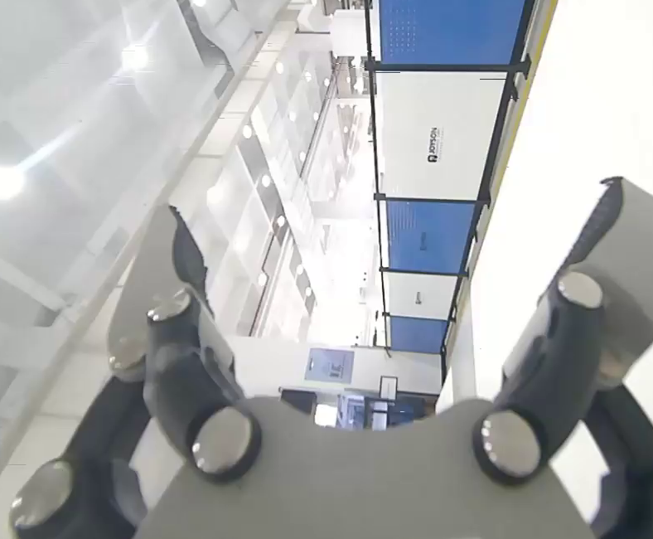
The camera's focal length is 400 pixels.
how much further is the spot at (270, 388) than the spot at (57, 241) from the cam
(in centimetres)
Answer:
118
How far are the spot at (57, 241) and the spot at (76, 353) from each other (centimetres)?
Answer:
136
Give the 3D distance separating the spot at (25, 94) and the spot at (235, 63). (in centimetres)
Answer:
279
